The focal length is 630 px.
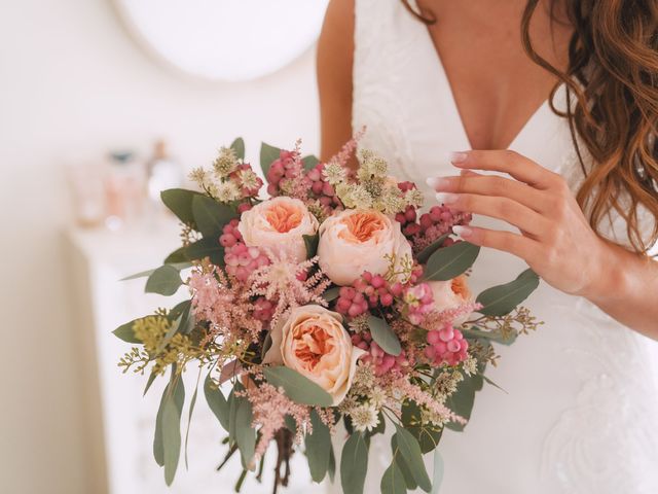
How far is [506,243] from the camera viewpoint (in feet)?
2.03

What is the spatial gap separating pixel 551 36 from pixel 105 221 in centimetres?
116

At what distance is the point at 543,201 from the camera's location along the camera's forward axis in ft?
2.03

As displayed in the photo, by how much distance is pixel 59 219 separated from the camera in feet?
5.18

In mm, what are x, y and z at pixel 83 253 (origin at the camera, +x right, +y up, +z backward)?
(-554, -15, -1412)

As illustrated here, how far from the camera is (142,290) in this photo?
4.66 ft

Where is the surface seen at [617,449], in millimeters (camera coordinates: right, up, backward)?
(378, -265, -820)

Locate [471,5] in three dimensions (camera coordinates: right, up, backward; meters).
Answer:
(0.21, 0.36, -0.93)

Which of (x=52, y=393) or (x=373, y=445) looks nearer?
(x=373, y=445)

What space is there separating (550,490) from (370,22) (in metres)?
0.72

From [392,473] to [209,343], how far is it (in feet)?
0.75

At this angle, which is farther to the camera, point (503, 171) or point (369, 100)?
point (369, 100)

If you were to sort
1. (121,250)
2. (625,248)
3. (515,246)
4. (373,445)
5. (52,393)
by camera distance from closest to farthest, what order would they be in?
(515,246) → (625,248) → (373,445) → (121,250) → (52,393)

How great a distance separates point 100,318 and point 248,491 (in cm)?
71

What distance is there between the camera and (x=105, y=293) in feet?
4.54

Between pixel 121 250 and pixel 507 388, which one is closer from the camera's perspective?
pixel 507 388

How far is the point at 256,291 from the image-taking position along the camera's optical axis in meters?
0.56

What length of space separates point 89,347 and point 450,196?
118cm

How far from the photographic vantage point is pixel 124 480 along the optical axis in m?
1.48

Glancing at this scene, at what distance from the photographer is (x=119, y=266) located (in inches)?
54.4

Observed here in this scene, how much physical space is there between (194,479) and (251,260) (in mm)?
1216

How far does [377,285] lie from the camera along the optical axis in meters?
0.58

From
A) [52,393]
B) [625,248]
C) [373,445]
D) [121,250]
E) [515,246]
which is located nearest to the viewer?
[515,246]
